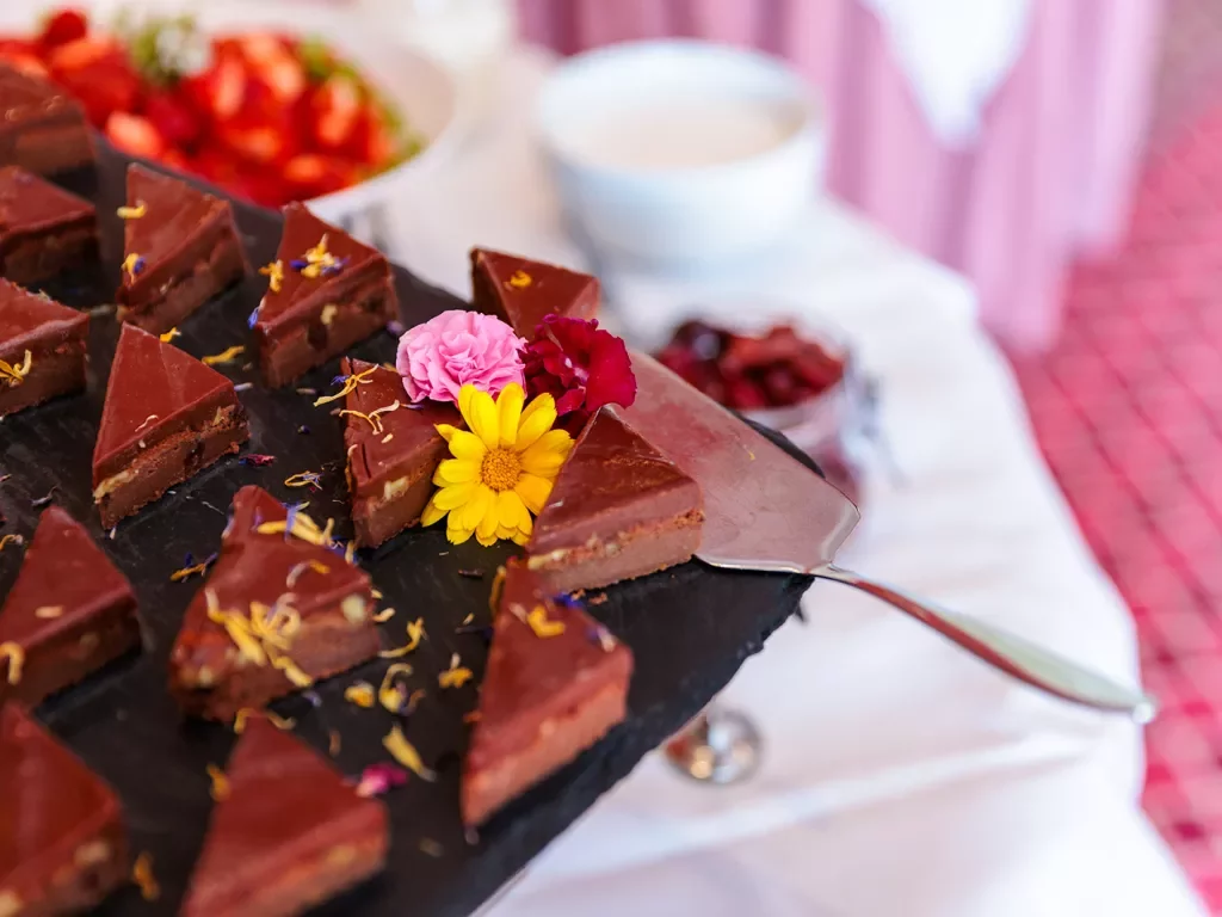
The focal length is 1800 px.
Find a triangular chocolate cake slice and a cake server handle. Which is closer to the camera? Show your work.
Triangular chocolate cake slice: at (539, 694), depth ≈ 50.8 cm
Cake server handle: at (1010, 652), depth ≈ 57.1 cm
Compare the depths: 50.8 < 57.1
Answer: triangular chocolate cake slice
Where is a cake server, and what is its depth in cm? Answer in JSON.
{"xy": [818, 527], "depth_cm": 56.9}
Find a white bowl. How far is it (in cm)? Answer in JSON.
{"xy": [682, 148], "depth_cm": 85.9}
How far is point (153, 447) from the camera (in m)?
0.572
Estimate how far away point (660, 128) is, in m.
0.874
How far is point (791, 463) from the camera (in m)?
0.583
